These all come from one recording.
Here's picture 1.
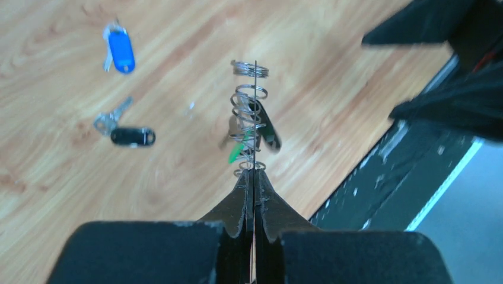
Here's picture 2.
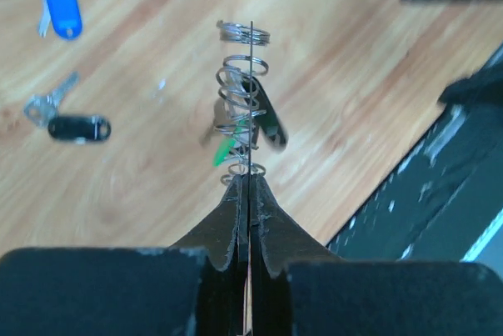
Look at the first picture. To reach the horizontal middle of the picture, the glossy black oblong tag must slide right.
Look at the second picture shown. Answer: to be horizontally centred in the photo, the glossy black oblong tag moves right.
